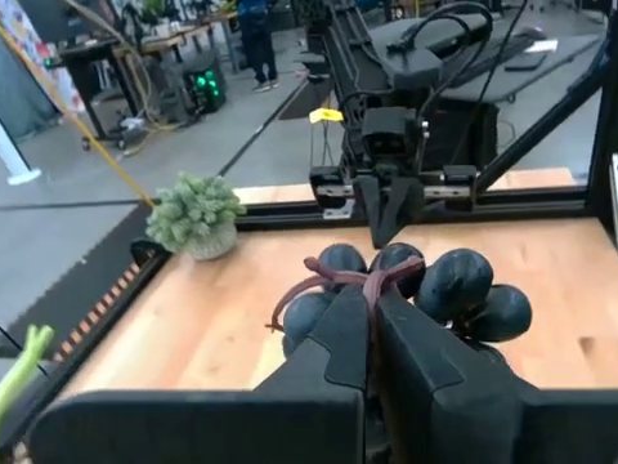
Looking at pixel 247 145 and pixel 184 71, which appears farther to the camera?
pixel 184 71

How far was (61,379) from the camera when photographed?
55.4 cm

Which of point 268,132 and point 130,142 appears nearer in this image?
point 268,132

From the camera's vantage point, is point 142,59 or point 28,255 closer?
point 28,255

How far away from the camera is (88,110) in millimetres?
4501

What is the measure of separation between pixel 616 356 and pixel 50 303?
2.490 m

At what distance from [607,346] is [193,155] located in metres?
3.729

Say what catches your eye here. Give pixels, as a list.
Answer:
- dark berries [460,286]
- reddish-brown stem [336,273]

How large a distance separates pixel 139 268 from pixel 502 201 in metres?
0.654

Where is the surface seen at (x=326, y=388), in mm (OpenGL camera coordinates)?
(2, -22, -58)

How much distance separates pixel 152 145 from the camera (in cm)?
430.2

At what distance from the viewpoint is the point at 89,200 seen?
3.393 m

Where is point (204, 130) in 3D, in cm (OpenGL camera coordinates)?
(-107.5, 104.1, -435.5)

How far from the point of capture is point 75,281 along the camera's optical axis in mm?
2380

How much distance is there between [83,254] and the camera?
2.648 metres

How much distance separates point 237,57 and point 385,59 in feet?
18.704

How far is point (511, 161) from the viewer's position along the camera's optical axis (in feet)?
2.005

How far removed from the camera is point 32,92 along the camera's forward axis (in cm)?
491.8
